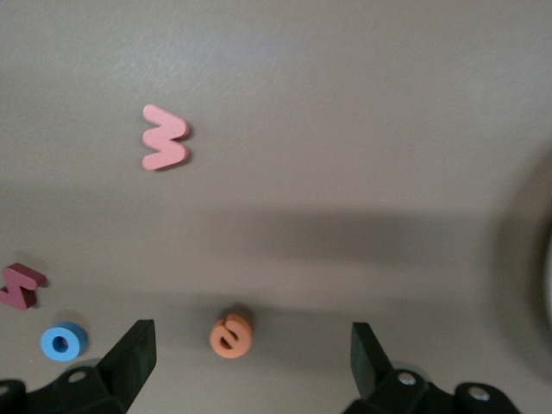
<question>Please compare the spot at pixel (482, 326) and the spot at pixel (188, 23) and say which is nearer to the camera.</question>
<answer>the spot at pixel (188, 23)</answer>
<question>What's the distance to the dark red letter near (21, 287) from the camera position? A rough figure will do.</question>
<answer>20 centimeters</answer>
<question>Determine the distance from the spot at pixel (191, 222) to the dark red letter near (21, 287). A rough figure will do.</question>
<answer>11 centimeters</answer>
